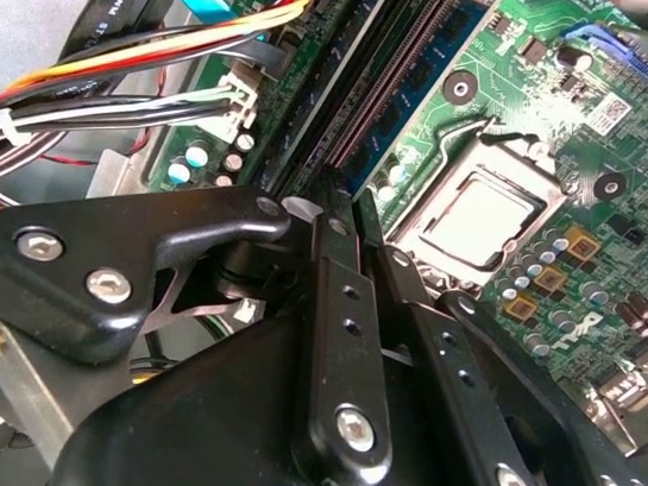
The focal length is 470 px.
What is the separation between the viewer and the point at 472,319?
0.380 ft

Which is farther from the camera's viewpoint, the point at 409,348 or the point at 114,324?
the point at 409,348

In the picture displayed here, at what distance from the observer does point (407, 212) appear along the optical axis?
0.609 ft

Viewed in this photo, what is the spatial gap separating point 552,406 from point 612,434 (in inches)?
7.35

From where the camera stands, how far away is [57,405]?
0.06 meters

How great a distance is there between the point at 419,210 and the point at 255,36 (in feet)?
0.32

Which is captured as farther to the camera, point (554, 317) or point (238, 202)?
point (554, 317)

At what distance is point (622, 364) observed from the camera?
237mm

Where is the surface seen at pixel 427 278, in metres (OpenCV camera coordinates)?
(0.043, 0.015, 0.201)

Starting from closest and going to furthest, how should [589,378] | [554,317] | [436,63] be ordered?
1. [436,63]
2. [554,317]
3. [589,378]

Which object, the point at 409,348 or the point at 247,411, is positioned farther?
the point at 409,348

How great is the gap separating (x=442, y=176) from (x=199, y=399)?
13.5 cm

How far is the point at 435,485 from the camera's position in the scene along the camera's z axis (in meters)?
0.07

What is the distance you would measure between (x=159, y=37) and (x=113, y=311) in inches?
2.70

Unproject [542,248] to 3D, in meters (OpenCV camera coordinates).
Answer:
(0.088, 0.002, 0.194)

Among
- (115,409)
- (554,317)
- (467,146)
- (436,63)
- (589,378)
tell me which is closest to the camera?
(115,409)

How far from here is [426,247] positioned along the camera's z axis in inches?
7.60

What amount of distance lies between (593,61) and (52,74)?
16.4cm

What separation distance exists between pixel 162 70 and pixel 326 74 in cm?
6.0

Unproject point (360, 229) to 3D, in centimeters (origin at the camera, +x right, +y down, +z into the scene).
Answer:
(1.1, -0.4, 14.2)

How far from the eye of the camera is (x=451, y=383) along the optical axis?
83 mm

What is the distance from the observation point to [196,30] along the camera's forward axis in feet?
0.35

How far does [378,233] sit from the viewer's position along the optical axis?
143 mm
